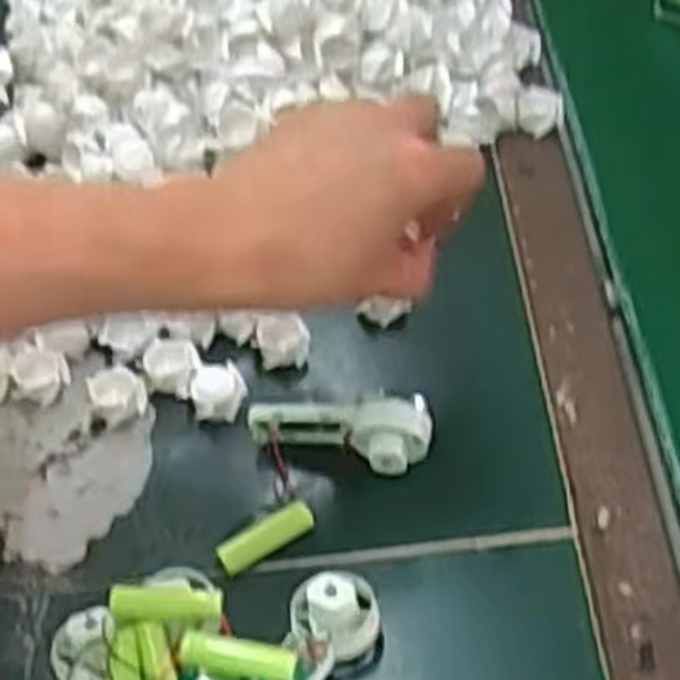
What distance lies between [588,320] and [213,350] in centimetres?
21.5

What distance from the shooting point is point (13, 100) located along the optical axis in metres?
0.811

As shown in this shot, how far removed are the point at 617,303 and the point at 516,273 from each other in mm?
67

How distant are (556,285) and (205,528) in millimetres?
254

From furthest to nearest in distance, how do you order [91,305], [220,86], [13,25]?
[13,25]
[220,86]
[91,305]

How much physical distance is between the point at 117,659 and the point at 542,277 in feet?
1.108

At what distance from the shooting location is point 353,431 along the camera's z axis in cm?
58.3

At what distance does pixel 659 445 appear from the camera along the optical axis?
58.9cm

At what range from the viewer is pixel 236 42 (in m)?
0.744

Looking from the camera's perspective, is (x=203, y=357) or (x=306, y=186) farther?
(x=203, y=357)

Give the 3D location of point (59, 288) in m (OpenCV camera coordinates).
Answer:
(-0.099, -0.018, 0.408)

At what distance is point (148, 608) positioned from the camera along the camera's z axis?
50.5 centimetres

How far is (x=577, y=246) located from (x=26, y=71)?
39.9cm

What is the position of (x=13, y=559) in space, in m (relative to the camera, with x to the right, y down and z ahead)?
(-0.166, 0.112, 0.575)

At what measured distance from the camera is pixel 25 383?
63.9cm

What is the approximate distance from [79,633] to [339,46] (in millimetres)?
409

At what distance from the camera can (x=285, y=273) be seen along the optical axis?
46.6cm

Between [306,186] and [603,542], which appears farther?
[603,542]

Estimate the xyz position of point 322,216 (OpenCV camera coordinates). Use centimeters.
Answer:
(-0.7, -5.0, 46.9)

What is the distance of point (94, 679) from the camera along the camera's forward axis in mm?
501

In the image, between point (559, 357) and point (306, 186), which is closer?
point (306, 186)

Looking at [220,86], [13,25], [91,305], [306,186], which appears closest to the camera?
[91,305]

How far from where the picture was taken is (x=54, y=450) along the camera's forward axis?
61.6cm
